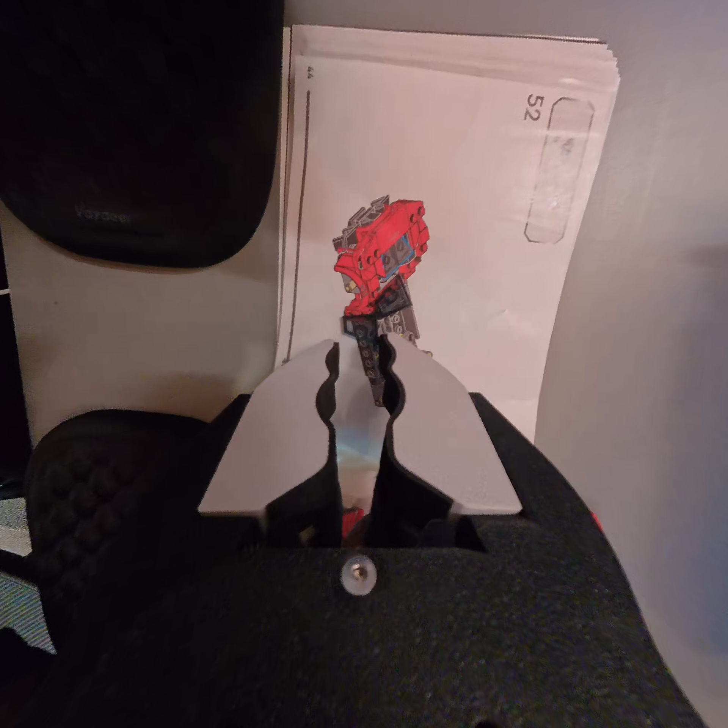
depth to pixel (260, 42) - 12.1 centimetres
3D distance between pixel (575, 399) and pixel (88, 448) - 24.6 centimetres
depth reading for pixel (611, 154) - 12.7 centimetres
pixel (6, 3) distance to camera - 11.6 centimetres
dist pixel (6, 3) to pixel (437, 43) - 16.5 centimetres
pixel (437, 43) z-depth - 12.3 centimetres
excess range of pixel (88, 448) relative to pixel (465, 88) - 3.0 centimetres
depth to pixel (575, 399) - 14.9 centimetres
